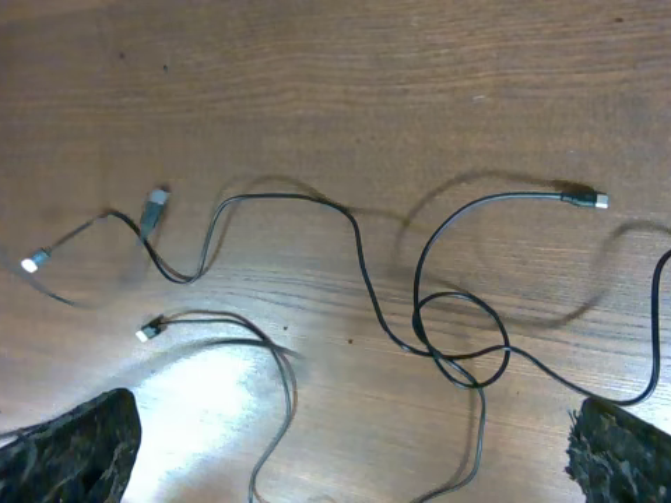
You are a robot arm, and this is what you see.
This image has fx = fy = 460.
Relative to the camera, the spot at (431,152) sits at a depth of 0.322 m.
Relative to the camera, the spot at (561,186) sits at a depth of 0.290 m.
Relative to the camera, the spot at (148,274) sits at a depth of 0.465 m.
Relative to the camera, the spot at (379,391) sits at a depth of 0.381 m.
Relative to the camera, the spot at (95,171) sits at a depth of 0.466 m.
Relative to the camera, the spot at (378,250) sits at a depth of 0.355 m.
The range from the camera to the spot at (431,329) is 0.349 m.
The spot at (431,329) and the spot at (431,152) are 0.134 m apart.
